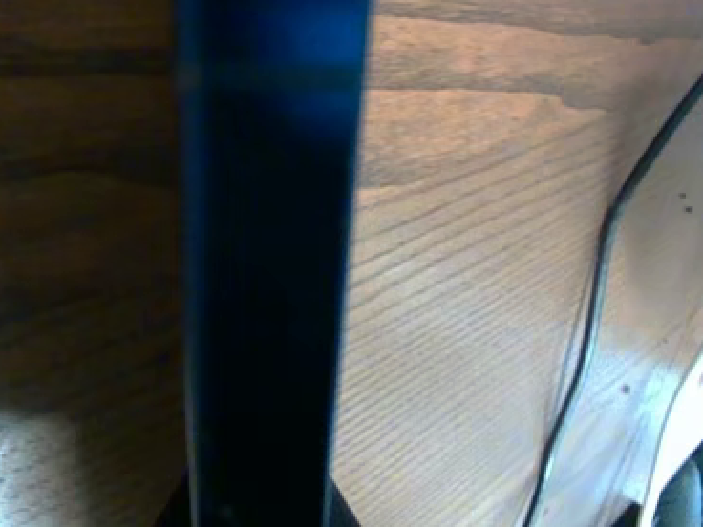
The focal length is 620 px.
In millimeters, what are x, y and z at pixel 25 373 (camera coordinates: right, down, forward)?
(-49, 17, 87)

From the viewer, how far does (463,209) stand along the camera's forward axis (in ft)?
0.55

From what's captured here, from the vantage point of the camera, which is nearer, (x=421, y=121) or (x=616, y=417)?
(x=421, y=121)

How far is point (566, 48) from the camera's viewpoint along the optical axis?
0.17m

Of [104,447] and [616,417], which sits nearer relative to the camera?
[104,447]

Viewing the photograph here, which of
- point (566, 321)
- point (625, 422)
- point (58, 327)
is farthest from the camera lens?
point (625, 422)

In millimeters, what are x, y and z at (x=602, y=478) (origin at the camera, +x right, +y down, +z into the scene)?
(165, 143, 438)

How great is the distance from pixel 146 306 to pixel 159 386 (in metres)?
0.02

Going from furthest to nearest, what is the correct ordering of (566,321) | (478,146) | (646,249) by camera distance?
1. (646,249)
2. (566,321)
3. (478,146)

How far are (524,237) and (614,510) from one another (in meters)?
0.41

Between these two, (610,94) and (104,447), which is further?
(610,94)

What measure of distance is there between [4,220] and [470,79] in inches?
4.23

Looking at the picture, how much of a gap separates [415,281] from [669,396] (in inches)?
16.18

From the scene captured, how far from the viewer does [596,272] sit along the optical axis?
10.34 inches

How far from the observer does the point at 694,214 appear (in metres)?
0.34

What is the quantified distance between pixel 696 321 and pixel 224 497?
1.530 feet

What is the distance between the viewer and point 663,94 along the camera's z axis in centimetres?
24.2

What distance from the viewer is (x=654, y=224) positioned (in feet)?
0.98

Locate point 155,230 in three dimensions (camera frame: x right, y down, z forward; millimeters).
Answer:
(-31, -5, 95)

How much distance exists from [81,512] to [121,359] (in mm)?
31

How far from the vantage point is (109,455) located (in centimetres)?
10.5

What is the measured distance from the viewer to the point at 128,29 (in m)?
0.08

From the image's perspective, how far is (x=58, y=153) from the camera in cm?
7.9
